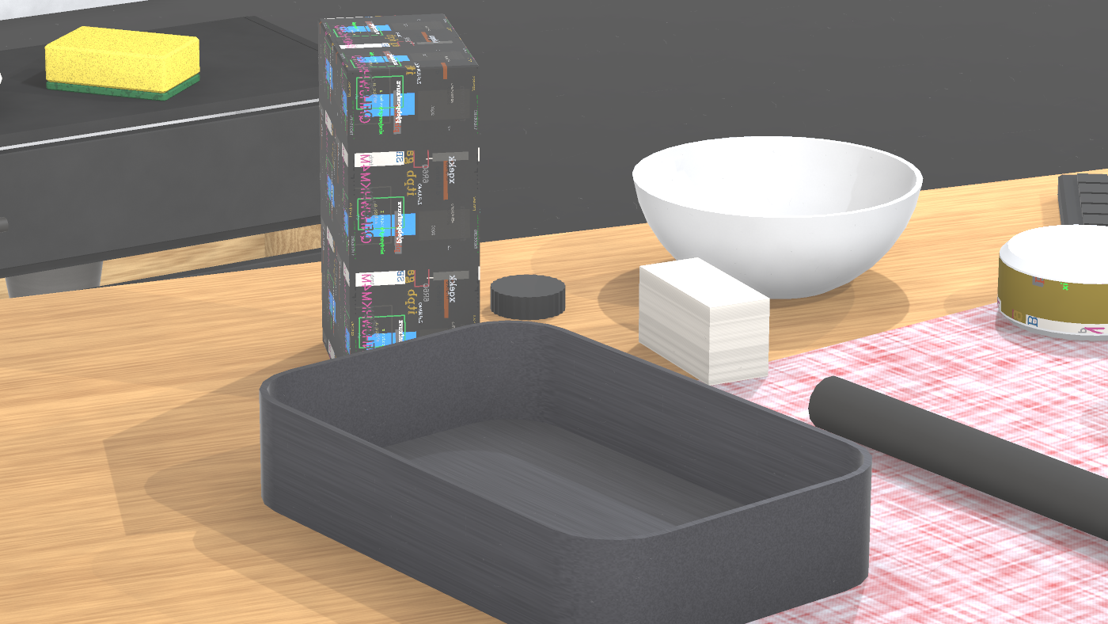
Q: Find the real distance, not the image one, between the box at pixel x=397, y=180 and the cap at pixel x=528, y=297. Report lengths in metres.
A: 0.17
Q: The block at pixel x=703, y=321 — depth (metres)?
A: 1.88
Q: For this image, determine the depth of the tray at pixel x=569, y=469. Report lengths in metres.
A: 1.77
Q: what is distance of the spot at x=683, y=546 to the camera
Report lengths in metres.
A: 1.58
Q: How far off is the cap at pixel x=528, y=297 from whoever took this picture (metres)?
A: 1.98
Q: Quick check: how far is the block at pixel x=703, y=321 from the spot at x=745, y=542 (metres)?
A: 0.29
